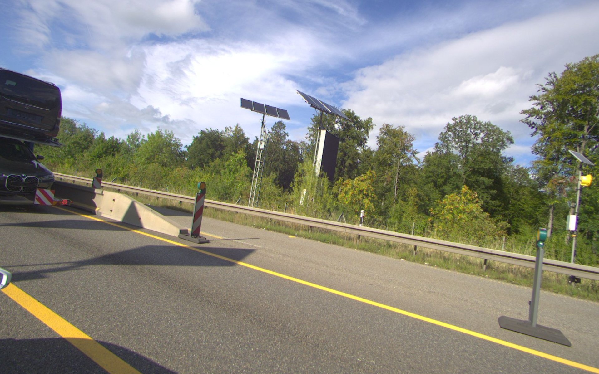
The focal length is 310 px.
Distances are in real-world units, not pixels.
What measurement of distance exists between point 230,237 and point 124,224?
10.0ft

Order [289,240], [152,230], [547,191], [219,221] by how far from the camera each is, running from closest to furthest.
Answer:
[152,230] < [289,240] < [219,221] < [547,191]

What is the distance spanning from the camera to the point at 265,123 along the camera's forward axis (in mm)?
17011

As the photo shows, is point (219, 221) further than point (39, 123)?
Yes

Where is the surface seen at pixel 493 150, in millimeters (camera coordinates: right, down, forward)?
(37174, -6690, 59083)

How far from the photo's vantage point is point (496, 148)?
57.3 meters

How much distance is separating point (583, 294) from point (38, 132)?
15.3 m

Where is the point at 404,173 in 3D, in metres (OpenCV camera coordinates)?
(19.89, -2.50, 58.37)

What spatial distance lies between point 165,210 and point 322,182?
7.44 metres

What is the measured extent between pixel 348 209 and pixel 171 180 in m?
23.9

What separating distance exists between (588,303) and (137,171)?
4102 cm

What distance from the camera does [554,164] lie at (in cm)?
4721

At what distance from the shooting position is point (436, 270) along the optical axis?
8251 mm

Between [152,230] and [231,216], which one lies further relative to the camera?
[231,216]

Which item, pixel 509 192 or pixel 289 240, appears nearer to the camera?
pixel 289 240

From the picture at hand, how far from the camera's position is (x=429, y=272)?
314 inches

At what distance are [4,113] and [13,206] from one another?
9.34 feet

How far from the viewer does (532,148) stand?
50.0 meters

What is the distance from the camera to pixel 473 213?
2003 centimetres

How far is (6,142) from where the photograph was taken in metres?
9.53

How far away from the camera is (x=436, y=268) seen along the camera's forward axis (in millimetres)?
8679

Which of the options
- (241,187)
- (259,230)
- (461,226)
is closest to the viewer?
(259,230)

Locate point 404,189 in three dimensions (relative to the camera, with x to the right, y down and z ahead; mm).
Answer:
(18456, 468, 54094)
